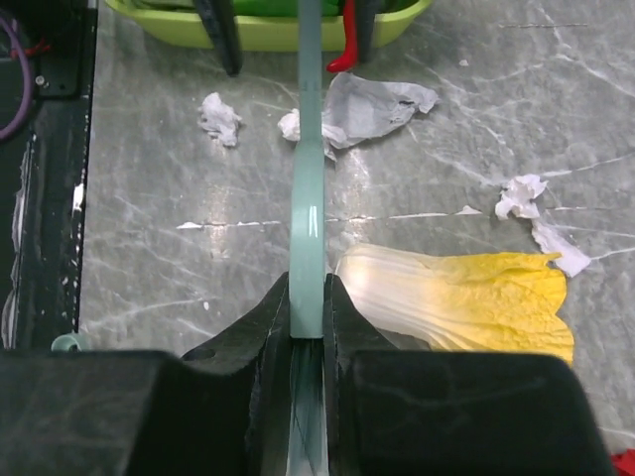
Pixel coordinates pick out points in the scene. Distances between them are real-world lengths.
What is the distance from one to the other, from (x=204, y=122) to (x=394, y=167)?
0.218 m

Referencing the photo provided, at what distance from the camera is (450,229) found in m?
0.418

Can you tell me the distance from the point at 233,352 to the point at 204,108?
39.6 centimetres

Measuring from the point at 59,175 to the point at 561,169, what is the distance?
21.92 inches

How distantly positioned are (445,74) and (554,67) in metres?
0.127

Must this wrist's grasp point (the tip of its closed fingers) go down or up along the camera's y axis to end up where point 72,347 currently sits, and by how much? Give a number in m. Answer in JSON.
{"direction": "down", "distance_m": 0.088}

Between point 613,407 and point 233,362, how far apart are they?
46.2cm

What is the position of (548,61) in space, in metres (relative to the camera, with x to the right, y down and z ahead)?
(0.261, -0.204, 0.451)

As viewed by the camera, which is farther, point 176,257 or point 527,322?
point 176,257

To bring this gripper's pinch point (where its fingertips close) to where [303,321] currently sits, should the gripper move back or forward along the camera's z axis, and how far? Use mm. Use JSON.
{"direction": "back", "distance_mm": 31}

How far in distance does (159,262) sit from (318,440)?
1.111ft

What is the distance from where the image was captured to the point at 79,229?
0.419 meters

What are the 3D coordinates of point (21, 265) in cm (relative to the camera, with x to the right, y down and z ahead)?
(-32.3, 3.1, 41.0)

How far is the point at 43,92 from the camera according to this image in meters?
0.441

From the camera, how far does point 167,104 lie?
445 millimetres

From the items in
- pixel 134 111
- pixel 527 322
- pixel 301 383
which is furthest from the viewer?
pixel 134 111

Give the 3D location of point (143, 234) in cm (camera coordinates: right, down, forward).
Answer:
(-19.6, -0.2, 41.9)

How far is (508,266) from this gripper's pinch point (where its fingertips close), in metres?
0.240

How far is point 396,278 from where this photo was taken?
13.27 inches

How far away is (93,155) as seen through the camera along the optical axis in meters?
0.435

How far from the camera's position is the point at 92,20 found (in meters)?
0.461

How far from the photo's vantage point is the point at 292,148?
43.4 centimetres

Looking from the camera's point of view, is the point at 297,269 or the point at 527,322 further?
the point at 527,322

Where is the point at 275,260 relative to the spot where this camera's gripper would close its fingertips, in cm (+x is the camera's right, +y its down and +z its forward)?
(-4.7, 0.7, 26.4)

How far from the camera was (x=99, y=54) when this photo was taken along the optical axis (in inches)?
17.97

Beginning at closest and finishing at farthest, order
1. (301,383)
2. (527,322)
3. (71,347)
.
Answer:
(301,383) → (527,322) → (71,347)

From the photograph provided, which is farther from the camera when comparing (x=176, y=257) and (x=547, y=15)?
(x=547, y=15)
